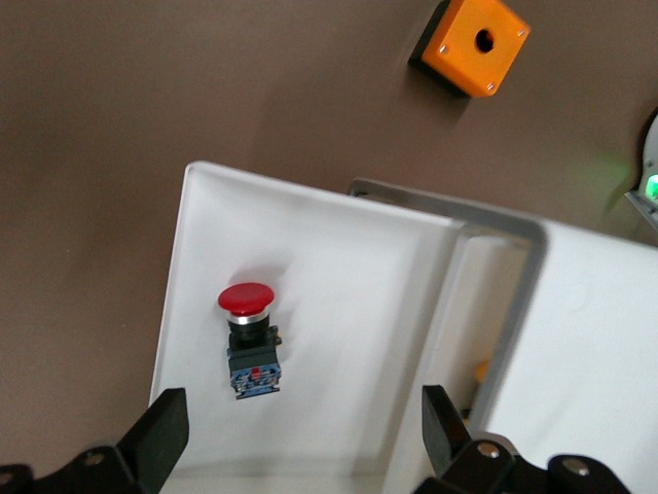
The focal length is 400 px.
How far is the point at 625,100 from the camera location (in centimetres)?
51.5

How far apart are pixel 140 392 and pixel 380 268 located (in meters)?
0.326

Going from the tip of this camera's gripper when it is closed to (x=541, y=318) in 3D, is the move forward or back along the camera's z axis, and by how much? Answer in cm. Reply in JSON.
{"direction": "forward", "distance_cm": 3.1}

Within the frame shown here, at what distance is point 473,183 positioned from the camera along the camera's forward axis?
48.8cm

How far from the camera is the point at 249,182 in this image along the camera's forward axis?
0.838ft

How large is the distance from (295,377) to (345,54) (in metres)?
0.318

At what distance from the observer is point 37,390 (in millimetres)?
418

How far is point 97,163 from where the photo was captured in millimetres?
374

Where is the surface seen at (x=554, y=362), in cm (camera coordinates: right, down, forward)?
(11.7, 6.0, 20.7)

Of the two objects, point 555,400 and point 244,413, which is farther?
point 244,413

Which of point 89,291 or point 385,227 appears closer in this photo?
point 385,227

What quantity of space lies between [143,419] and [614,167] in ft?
2.084

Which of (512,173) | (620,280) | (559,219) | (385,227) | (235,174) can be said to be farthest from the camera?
(559,219)

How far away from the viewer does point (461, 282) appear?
24.2 centimetres

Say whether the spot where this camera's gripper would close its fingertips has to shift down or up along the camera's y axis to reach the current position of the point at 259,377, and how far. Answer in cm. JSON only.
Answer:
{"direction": "down", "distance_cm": 3.1}

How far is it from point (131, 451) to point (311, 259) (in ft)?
0.642

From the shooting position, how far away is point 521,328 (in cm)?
19.3

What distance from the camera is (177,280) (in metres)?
0.271

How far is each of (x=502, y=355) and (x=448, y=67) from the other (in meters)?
0.293

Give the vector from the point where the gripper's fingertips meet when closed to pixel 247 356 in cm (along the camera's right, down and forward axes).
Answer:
(-4.8, 1.5, 11.3)

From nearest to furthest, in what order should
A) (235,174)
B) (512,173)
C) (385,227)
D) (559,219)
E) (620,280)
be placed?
(620,280) → (235,174) → (385,227) → (512,173) → (559,219)

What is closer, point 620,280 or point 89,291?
point 620,280

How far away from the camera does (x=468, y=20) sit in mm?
369

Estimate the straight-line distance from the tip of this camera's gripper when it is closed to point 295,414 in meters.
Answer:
0.195

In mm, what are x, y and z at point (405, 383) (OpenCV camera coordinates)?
(66, 121, 355)

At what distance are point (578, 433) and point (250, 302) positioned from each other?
216 mm

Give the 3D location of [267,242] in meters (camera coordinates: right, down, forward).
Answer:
(-0.045, -0.004, 0.284)
